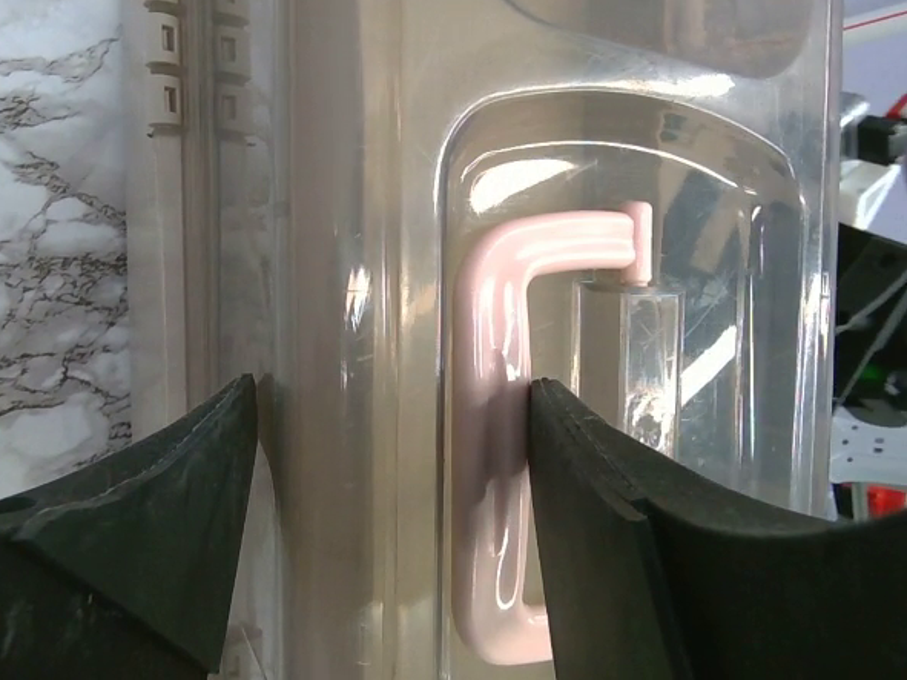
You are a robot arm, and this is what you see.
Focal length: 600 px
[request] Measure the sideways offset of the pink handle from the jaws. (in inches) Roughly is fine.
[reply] Right: 1 inch
